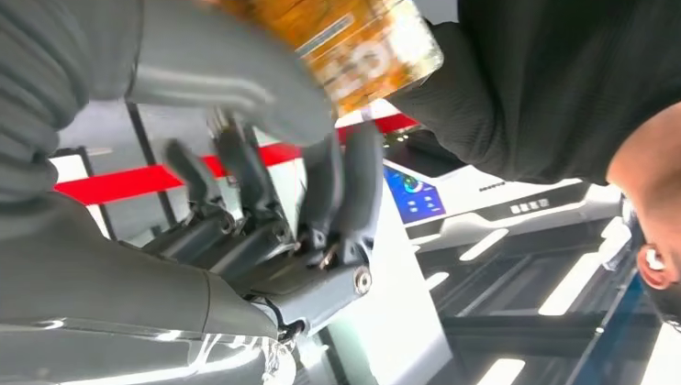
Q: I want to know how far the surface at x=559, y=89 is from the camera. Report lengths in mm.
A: I'd estimate 466 millimeters.
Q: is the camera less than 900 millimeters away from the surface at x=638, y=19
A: yes
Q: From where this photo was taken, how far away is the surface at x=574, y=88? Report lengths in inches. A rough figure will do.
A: I'd say 18 inches.
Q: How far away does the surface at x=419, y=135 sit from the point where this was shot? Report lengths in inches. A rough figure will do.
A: Maybe 40 inches.
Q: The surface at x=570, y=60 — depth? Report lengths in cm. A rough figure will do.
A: 45 centimeters, roughly.
